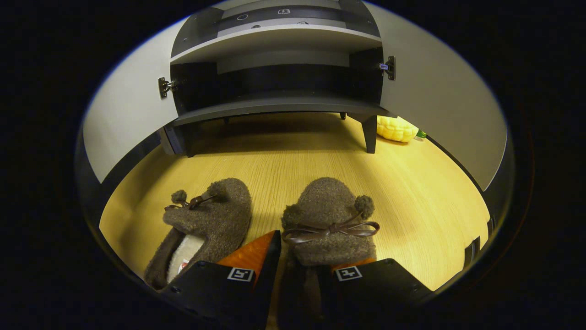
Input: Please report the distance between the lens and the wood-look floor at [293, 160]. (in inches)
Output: Looks like 11.1 in.
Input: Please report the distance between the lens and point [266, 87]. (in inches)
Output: Looks like 17.1 in.
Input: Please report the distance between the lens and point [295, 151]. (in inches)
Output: Looks like 12.1 in.
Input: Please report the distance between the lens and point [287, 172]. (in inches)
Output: Looks like 10.0 in.
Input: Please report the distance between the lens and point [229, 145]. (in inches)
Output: Looks like 13.7 in.
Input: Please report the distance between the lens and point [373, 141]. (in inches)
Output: Looks like 11.0 in.
